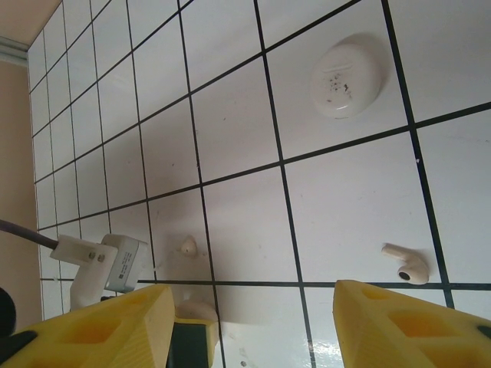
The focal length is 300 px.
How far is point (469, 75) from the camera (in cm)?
17.4
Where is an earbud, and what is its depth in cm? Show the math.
Position in the image: (415, 272)
Opposite edges: (386, 243), (425, 282)
Apparent span = √((425 - 386)² + (282 - 243)²) = 55 px
Actual span ≈ 3.3 cm
Distance from the camera = focal length · actual span / apparent span = 300 · 3.3 / 55 = 18.0 cm
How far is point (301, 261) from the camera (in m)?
0.24
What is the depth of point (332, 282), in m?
0.23
